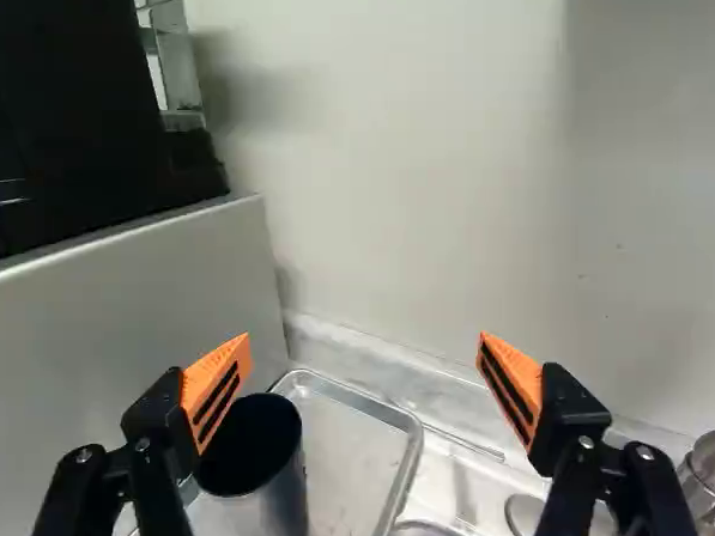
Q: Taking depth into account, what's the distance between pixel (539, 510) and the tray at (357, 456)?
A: ~22.5 cm.
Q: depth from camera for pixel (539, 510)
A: ~31.7 cm.
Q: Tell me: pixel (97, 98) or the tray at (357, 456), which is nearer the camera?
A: Pixel (97, 98).
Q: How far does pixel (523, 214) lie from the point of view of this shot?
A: ~29.4 cm.
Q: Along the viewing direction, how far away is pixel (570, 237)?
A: ~28.2 cm.
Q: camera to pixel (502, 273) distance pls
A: ~32.7 cm.
